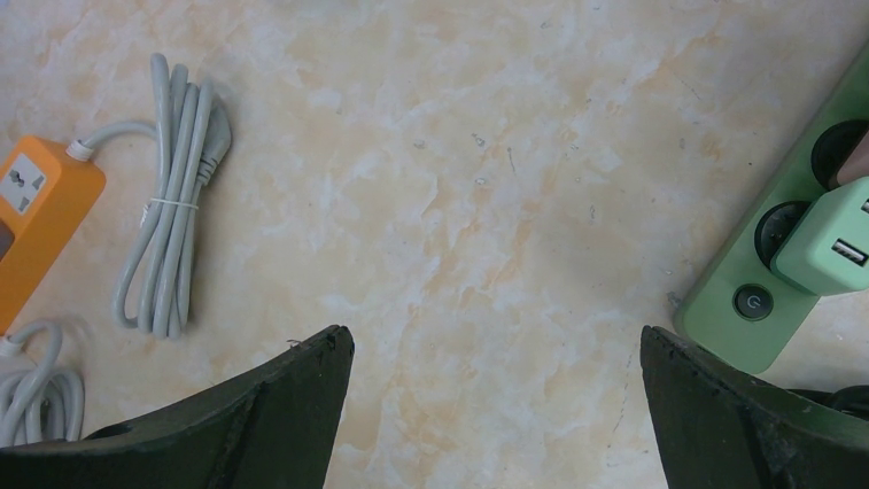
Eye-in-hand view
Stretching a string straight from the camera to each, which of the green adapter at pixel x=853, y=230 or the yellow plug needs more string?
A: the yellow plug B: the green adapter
A
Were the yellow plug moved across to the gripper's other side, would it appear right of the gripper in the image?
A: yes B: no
A
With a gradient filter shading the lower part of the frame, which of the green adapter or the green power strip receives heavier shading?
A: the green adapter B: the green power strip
B
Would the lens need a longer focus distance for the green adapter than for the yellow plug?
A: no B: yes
A
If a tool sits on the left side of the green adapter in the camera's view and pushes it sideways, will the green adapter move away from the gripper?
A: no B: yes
B
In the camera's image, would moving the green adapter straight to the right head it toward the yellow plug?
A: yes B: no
B
